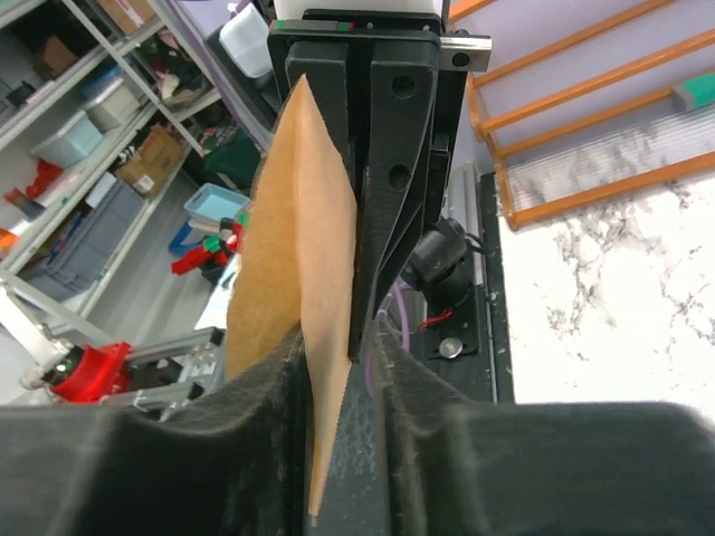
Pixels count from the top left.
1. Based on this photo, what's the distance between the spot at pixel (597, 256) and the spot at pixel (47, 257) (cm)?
211.5 cm
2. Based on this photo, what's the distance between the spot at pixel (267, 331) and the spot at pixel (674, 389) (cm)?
44.5 cm
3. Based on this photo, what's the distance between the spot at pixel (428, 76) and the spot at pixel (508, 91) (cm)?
58.7 cm
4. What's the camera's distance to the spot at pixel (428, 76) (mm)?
141 mm
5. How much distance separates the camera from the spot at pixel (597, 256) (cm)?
54.9 cm
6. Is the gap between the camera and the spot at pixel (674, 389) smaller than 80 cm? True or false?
true
